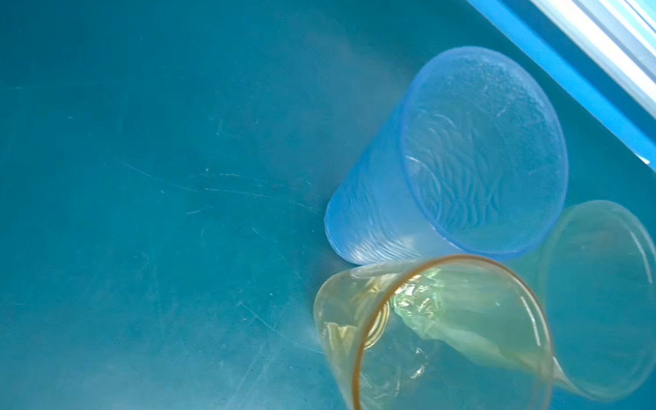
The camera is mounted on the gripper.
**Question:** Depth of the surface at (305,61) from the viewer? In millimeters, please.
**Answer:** about 274 millimeters

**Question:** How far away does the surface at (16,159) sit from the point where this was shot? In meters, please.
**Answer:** about 0.202 meters

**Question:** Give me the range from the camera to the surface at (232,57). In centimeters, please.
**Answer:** about 25.7 centimeters

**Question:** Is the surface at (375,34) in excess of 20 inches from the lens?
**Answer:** no

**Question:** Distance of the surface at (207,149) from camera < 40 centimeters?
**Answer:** yes

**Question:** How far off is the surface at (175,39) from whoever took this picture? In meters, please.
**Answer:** about 0.248 meters

